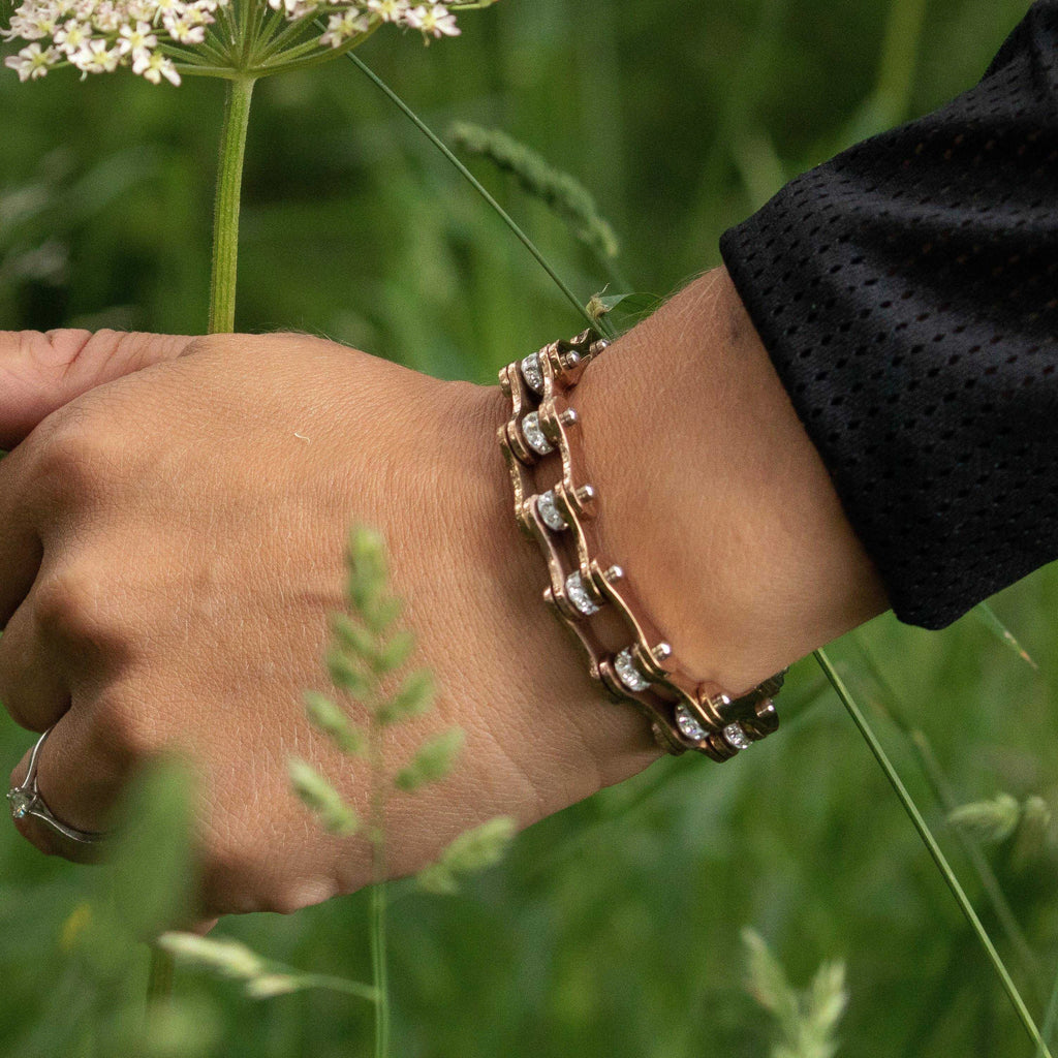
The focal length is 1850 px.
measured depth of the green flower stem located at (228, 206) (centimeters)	29.8
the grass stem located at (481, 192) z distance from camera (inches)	12.1
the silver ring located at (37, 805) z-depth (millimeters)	315
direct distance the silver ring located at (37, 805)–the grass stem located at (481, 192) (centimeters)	12.8
